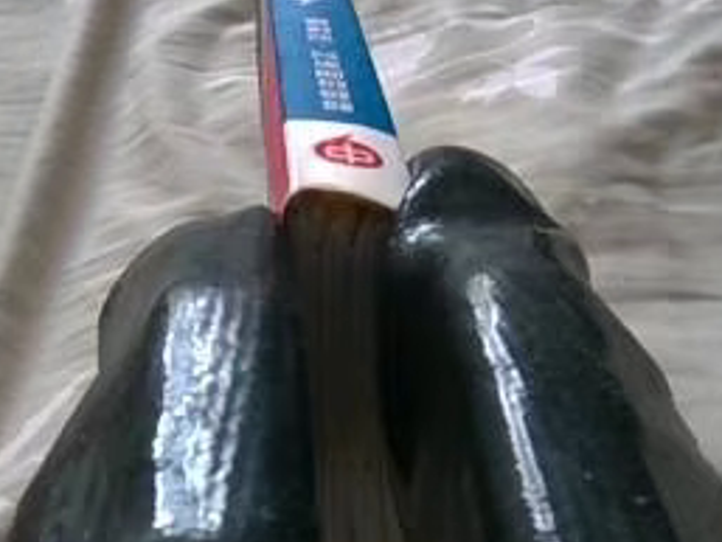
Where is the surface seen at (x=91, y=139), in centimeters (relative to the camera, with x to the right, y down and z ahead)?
(-12.6, -6.1, 51.3)

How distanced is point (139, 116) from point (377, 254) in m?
0.452

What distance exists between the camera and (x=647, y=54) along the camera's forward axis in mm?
487

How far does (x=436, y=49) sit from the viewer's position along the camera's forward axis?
0.521 m

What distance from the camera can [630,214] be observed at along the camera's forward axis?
41.8cm

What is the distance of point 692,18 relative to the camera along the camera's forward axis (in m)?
0.501

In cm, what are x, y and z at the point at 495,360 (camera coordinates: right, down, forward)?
(0.8, 0.5, 6.6)

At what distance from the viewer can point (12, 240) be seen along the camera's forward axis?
0.468 m

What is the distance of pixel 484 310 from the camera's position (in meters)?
0.070

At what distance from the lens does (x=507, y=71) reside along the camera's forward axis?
498 millimetres

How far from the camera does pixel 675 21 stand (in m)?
0.502

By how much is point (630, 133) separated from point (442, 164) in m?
0.375

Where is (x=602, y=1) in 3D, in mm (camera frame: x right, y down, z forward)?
(110, -124, 524)

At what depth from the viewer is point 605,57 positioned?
19.33 inches
